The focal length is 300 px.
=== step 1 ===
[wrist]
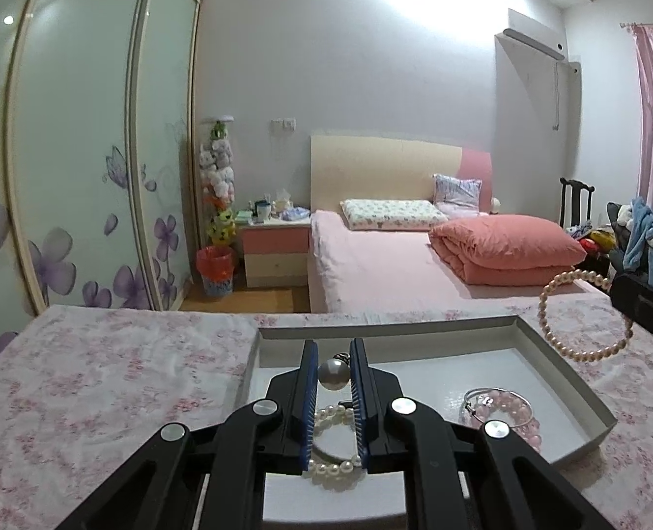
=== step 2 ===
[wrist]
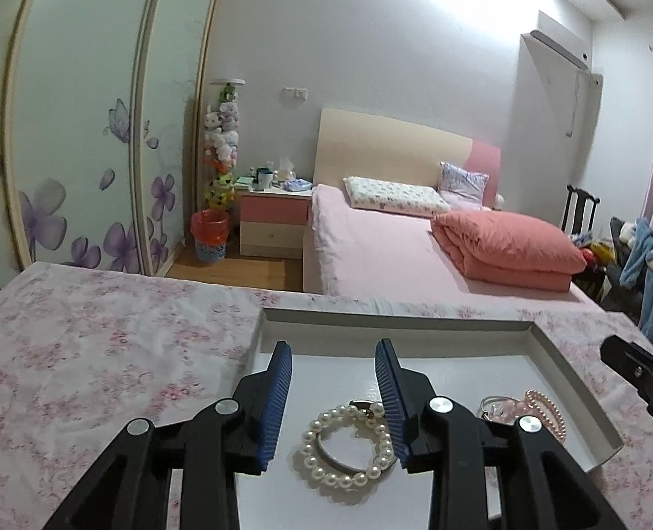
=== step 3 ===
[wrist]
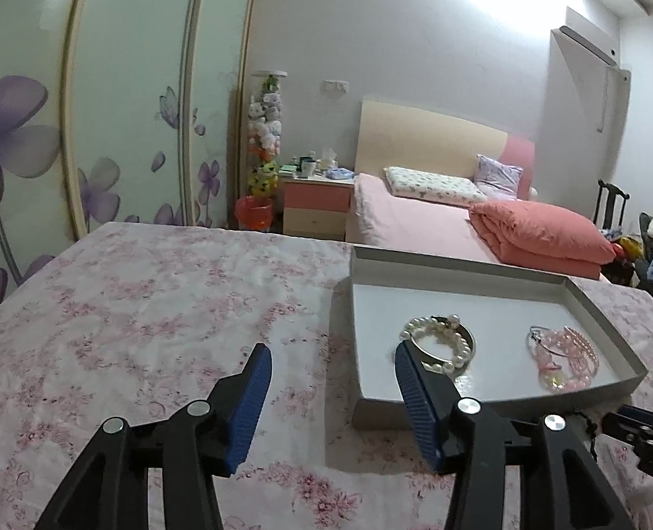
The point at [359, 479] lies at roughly 144 mm from the camera.
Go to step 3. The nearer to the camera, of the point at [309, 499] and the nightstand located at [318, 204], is the point at [309, 499].
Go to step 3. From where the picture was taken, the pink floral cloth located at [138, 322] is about 236 mm away.
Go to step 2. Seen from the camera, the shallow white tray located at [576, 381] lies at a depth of 220 mm.
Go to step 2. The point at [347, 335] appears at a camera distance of 286 mm.
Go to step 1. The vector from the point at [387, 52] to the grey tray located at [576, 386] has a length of 2376 mm.
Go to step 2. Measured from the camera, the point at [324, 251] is 1243 mm away.
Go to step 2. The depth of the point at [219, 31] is 1566 mm.
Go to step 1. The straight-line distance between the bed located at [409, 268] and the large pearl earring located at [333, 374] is 1254 mm.
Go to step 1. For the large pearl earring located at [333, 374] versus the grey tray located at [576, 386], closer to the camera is the large pearl earring.
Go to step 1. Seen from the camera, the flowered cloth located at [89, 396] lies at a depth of 222 mm.
